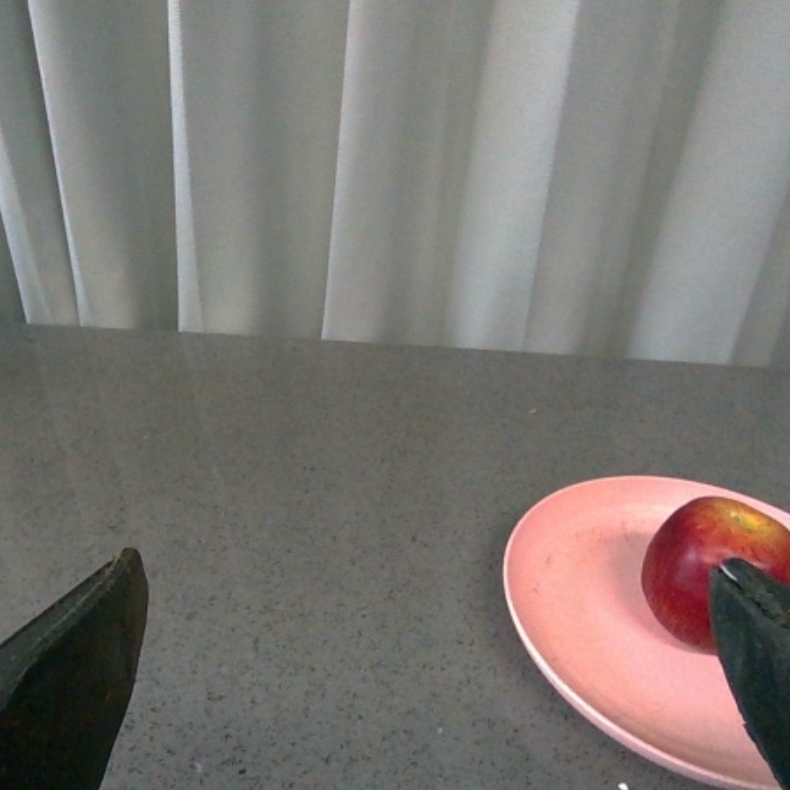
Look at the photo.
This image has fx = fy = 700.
Along its own axes, the gripper should go toward the plate at <652, 692> by 15 centimetres right and 23 centimetres down.
The gripper's remaining advance to be level with the apple at <711, 531> is 21 centimetres.
Counting only the direction the gripper points, the plate at <652, 692> is ahead of the jaw tips by 17 centimetres.
